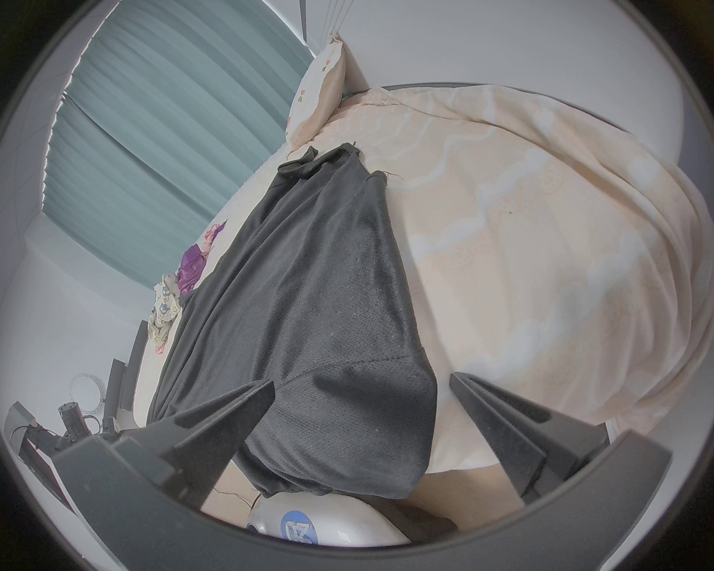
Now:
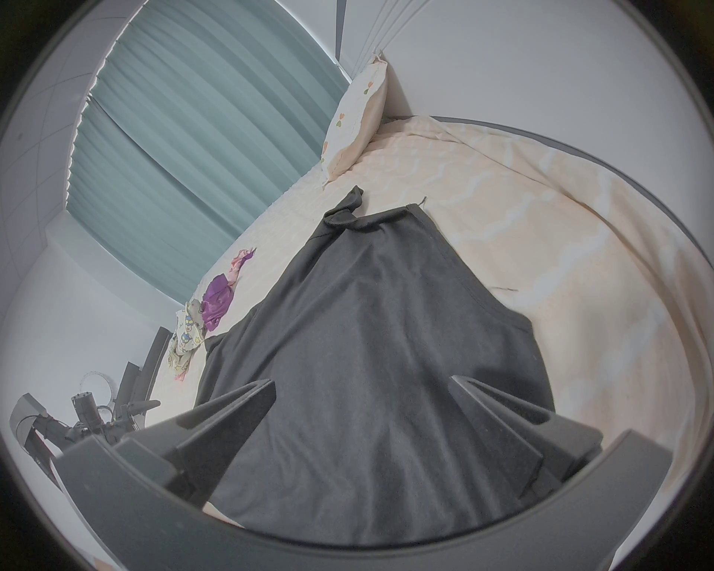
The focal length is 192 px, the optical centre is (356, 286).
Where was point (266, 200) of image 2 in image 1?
[238, 181]
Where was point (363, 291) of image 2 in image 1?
[301, 212]
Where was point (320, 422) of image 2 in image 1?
[258, 310]
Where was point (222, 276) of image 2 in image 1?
[195, 246]
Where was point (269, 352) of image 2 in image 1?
[229, 281]
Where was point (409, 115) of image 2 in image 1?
[367, 89]
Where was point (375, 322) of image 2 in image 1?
[305, 227]
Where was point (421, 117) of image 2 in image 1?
[375, 89]
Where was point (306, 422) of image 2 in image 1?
[248, 315]
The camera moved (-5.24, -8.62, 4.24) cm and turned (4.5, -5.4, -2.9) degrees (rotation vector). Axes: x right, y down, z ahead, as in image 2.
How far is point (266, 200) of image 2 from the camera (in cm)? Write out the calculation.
In image 1: (238, 181)
Lens distortion: too large to triangulate
Estimated depth ≈ 149.9 cm
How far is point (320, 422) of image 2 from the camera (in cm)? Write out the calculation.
In image 1: (258, 310)
Lens distortion: too large to triangulate
Estimated depth ≈ 14.8 cm
